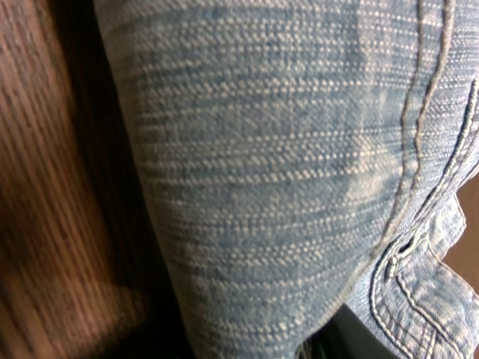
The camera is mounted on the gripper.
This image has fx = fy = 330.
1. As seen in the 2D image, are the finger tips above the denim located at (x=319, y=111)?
no
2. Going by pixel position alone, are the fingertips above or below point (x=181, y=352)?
above
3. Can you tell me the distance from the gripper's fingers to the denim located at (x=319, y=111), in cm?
6.3
